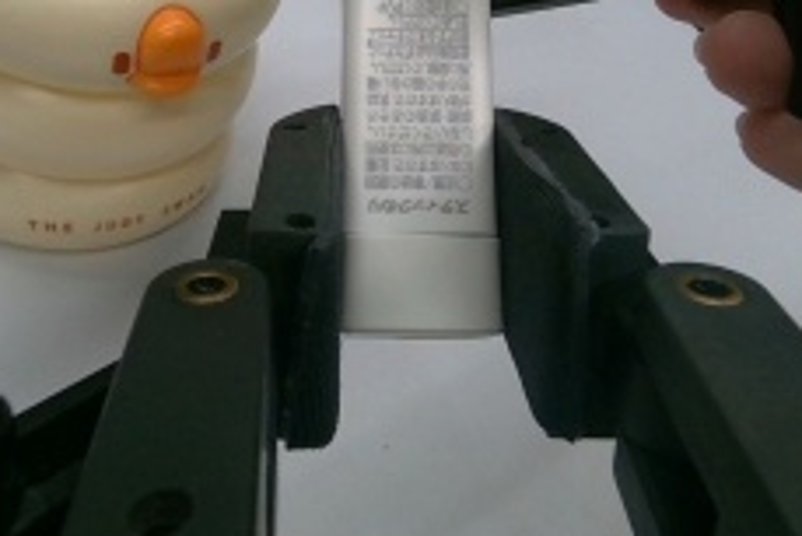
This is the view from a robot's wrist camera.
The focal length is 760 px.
1. If I drag the white tube straight toward the orange beak, which way does it move in the image, left or right?
left
2. Towing the white tube and the orange beak away from the lens together, is the white tube the trailing one?
yes
3. Would the orange beak be on the right or left hand side of a person looking over the camera's shoulder?
left
4. Dragging both straight at the camera, does the white tube reach it after the orange beak?
no
